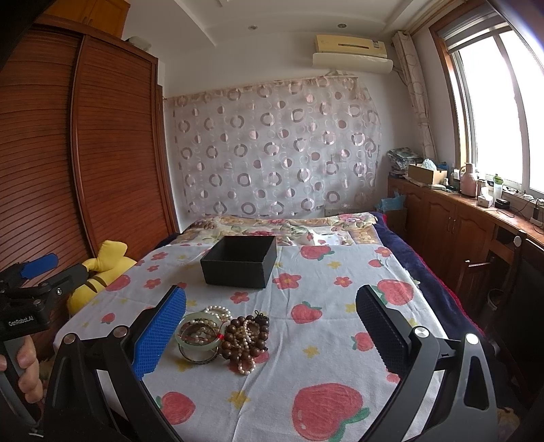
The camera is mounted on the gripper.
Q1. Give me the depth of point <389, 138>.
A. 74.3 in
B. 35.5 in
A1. A

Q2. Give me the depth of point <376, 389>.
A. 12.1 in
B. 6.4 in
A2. B

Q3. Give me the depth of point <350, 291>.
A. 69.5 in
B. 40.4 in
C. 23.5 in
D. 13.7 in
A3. D

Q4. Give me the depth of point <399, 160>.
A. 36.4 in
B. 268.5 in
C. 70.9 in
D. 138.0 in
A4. C

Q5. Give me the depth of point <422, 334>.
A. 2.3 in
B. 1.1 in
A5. A

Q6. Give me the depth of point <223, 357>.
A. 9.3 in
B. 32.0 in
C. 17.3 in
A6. A

